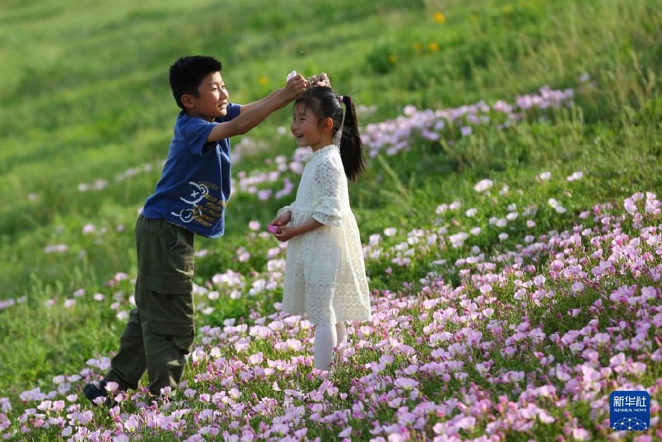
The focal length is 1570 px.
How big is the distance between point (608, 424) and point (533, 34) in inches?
538

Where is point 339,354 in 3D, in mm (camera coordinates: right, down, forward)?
(47, 723, 8484)

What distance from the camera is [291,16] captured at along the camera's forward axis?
3472 centimetres

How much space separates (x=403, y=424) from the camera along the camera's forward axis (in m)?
6.55

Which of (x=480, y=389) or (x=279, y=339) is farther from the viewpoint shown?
(x=279, y=339)

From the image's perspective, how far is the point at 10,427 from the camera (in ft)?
31.8

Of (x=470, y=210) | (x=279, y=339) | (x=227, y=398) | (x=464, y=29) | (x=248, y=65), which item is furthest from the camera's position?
(x=248, y=65)

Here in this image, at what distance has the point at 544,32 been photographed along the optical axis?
62.1 feet

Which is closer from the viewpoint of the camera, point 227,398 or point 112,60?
point 227,398

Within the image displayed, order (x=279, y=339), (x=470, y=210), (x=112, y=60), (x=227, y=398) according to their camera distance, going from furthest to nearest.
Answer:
(x=112, y=60), (x=470, y=210), (x=279, y=339), (x=227, y=398)

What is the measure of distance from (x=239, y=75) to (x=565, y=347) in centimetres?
1855

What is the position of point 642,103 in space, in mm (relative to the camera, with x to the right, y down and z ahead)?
(2736, -1033, 13764)

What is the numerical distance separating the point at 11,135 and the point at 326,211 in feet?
70.1

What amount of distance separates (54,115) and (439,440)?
2476 centimetres

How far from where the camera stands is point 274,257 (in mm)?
13358

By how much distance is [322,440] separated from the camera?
7128mm

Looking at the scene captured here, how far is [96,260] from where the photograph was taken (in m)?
15.8

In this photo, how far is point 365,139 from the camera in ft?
55.6

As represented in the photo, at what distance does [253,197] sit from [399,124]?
1724 mm

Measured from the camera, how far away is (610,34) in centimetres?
1566

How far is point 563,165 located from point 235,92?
11.6 m

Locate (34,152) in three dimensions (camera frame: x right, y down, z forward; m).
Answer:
(-4.82, -1.11, 25.51)

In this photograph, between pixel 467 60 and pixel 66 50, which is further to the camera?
pixel 66 50
